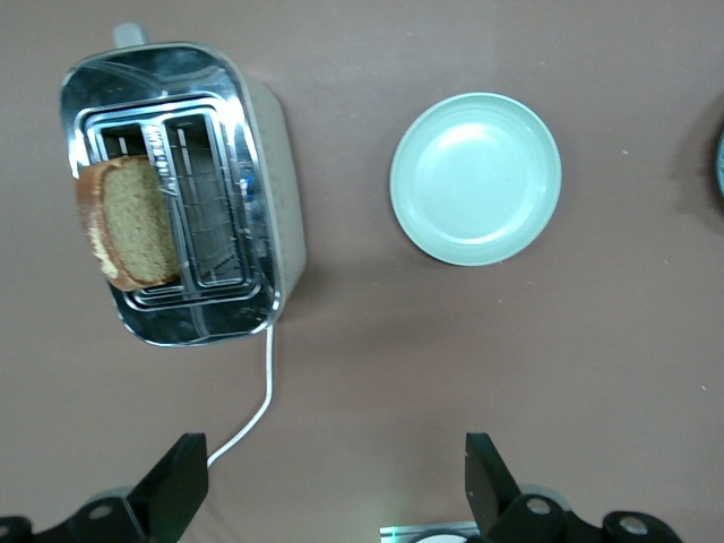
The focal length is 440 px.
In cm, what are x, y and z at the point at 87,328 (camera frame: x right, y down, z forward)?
(-37.3, 7.0, 58.4)

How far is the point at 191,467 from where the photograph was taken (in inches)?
5.42

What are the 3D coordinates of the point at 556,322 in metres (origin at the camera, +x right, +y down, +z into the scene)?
(0.255, 0.063, 0.584)

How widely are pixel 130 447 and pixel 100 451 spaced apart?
46 millimetres

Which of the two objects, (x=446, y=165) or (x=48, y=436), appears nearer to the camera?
(x=446, y=165)

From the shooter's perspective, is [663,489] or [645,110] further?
[663,489]

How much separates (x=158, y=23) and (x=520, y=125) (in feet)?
1.411

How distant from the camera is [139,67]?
0.334 m

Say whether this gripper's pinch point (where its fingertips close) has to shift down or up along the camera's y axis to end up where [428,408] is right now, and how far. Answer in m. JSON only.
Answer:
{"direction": "down", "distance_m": 0.124}

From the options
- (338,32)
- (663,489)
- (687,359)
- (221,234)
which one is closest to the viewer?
(221,234)

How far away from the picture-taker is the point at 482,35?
497mm

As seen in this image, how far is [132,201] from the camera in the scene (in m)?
0.350

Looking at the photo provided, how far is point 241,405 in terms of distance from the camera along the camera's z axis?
0.614m

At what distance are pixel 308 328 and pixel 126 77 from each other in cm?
35.2

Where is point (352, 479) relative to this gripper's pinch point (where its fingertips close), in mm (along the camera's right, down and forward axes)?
(-9, 237, 480)

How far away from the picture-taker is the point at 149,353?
59.4cm

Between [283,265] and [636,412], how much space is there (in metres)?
0.548

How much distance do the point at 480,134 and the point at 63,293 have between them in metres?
0.568

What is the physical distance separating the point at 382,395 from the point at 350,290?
159 mm

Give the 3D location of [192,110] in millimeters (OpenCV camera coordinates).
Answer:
(-136, -131, 343)

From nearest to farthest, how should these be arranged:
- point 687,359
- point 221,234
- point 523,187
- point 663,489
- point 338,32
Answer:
point 221,234 < point 338,32 < point 523,187 < point 687,359 < point 663,489

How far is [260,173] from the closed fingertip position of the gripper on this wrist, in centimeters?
25.9

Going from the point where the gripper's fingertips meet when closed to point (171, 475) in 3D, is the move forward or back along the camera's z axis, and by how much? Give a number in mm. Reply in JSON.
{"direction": "back", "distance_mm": 41}

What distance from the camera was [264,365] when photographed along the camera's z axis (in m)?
0.598

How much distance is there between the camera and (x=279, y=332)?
587mm

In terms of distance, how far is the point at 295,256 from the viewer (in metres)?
0.475
